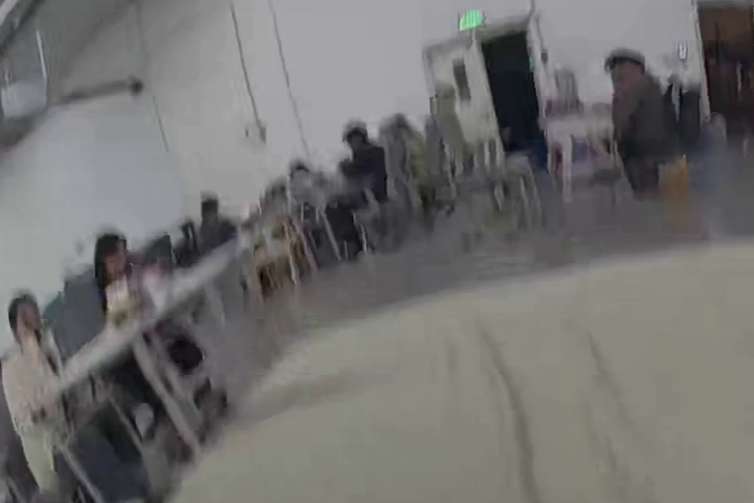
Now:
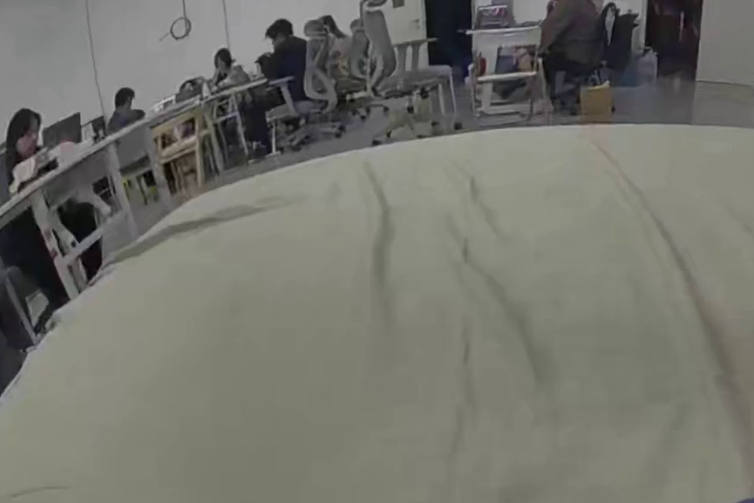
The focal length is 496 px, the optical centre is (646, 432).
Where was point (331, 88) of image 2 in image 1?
[414, 190]
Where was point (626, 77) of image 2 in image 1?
[699, 147]
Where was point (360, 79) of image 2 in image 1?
[441, 178]
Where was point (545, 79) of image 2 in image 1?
[622, 162]
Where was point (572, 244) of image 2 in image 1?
[717, 453]
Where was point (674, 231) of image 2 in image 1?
out of view
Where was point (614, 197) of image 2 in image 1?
[744, 372]
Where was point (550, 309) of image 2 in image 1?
out of view
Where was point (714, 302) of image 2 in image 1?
out of view
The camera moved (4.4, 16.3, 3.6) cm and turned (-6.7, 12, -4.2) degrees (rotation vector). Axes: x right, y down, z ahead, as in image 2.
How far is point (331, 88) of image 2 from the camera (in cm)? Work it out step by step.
In image 1: (414, 190)
Lens distortion: too large to triangulate
Depth by eye ≈ 300.4 cm
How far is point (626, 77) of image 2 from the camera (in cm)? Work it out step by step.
In image 1: (699, 147)
Lens distortion: too large to triangulate
Depth by eye ≈ 465.9 cm
